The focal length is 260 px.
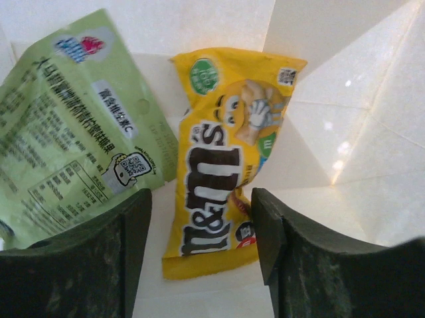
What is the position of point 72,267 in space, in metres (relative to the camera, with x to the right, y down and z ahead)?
(-0.035, 0.027, 0.064)

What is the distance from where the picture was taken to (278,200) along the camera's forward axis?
117mm

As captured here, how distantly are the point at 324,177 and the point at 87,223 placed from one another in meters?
0.168

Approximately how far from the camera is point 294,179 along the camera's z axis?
0.194 meters

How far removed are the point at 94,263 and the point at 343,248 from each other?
6.8 cm

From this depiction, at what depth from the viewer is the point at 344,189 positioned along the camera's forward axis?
0.681 feet

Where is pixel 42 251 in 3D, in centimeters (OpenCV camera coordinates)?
(-4.3, 2.3, 6.5)

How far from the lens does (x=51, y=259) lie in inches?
2.18

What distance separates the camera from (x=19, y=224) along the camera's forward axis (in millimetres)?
135

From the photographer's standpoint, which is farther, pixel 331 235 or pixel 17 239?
pixel 17 239

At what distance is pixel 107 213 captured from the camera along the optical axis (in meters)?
0.104

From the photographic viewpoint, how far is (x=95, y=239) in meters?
0.078

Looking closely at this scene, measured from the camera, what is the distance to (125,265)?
10.2cm

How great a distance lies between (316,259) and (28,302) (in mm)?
64

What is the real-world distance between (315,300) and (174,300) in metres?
0.106

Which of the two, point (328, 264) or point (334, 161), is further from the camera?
point (334, 161)
